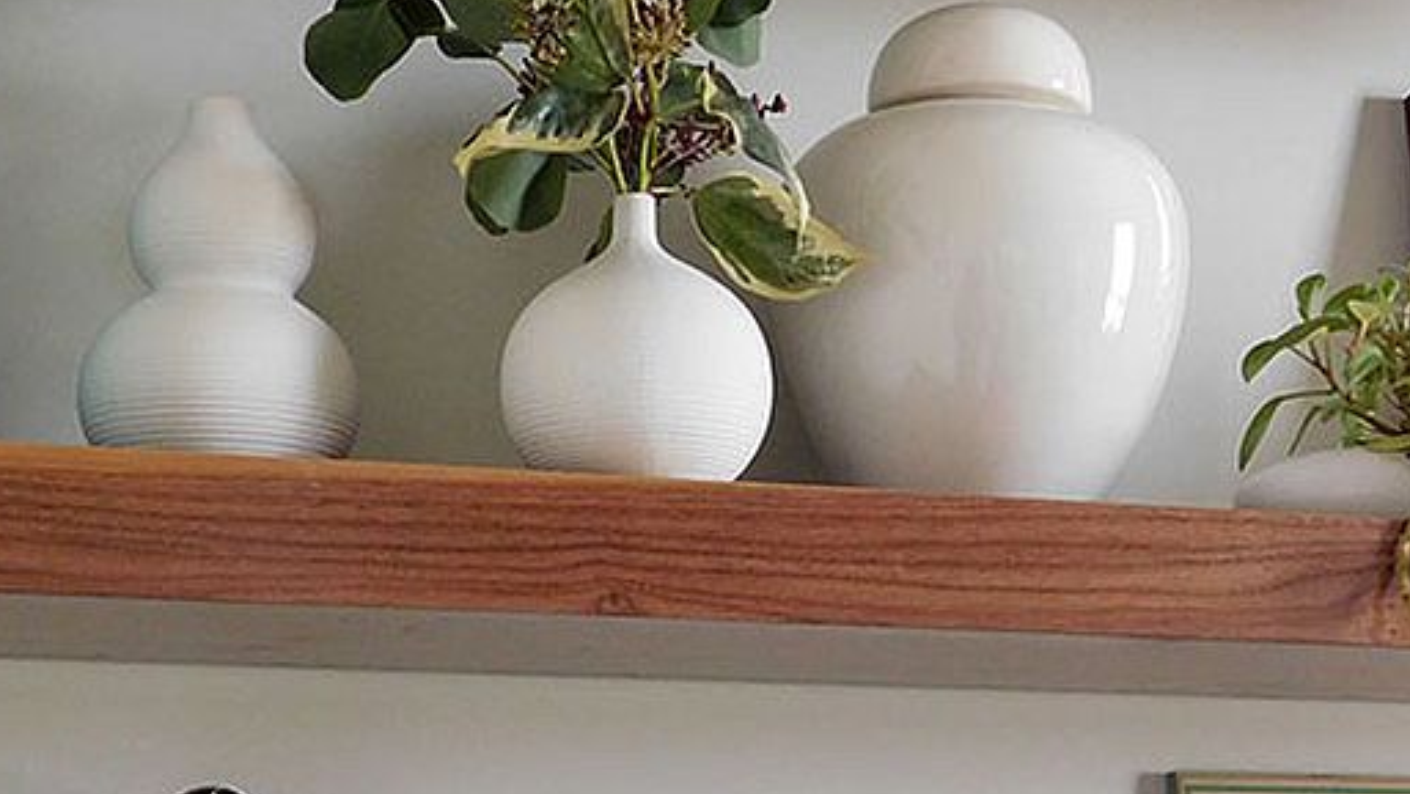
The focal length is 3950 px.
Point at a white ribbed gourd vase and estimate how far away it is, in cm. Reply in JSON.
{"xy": [221, 311], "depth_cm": 180.3}
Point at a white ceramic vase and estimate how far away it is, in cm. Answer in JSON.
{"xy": [988, 270], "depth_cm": 184.7}
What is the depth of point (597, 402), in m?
1.79
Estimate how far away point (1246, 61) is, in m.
2.10
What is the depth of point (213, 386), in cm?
178.3
